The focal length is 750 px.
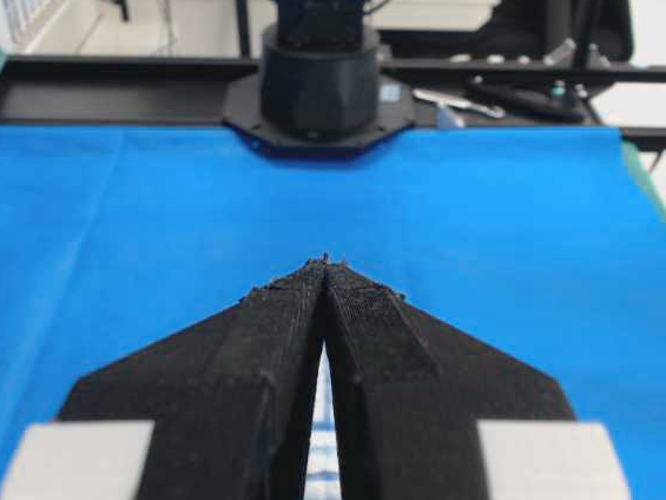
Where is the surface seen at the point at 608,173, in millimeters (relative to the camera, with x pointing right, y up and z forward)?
(271, 75, 743)

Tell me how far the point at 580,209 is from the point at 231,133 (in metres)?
0.356

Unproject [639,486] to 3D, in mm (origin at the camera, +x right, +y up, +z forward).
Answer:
(178, -137, 438)

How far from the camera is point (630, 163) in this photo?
76.2 cm

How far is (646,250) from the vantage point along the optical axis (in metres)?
0.643

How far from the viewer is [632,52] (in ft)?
5.983

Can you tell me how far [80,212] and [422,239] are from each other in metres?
0.306

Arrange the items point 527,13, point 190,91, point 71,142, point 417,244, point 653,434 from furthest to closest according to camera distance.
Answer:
point 527,13, point 190,91, point 71,142, point 417,244, point 653,434

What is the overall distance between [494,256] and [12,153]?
487mm

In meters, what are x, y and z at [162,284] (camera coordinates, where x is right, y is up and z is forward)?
(-0.134, -0.027, 0.585)

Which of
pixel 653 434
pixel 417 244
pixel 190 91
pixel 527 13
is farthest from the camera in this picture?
pixel 527 13

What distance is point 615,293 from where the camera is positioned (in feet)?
1.951

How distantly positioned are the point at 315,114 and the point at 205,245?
21.0cm

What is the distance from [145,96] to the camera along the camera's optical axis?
0.907 metres

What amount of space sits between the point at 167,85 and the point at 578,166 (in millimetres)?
504

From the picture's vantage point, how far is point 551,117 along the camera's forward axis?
0.872 metres

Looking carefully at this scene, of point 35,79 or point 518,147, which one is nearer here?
point 518,147

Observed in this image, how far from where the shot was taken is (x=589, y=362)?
52.7cm

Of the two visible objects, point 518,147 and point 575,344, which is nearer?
point 575,344

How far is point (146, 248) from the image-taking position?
62.6 centimetres

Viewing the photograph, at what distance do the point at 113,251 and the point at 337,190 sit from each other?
0.216 meters

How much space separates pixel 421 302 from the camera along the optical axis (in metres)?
0.577

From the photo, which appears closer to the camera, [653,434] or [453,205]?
[653,434]
